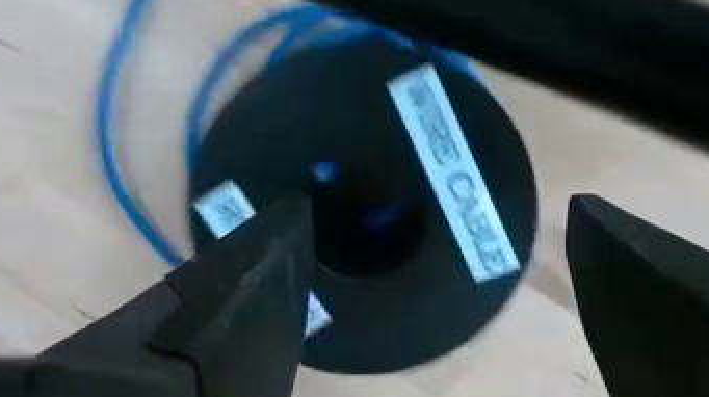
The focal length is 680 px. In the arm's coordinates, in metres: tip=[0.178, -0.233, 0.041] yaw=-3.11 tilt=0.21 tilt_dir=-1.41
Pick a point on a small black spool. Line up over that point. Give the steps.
Small black spool: pixel (310, 121)
Going straight down, the gripper lands at: (432, 154)
Gap right in the image: about -0.025 m
Gap up in the image: about 0.011 m
Image right, in the arm's axes = (cos(yaw), sin(yaw)) = (cos(-3.11), sin(-3.11)) = (-1.000, -0.032)
Image up, in the arm's axes = (-sin(yaw), cos(yaw)) = (0.032, -1.000)
Move = gap right * image right + gap up * image up = -0.025 * (-1.000, -0.032) + 0.011 * (0.032, -1.000) = (0.025, -0.010) m
Goal = tip + move = (0.178, -0.233) + (0.025, -0.010) = (0.203, -0.243) m
Distance to move = sqrt(0.025^2 + (-0.010)^2) = 0.027 m
Already lined up (within 0.02 m)? 0.027 >= 0.02, so no
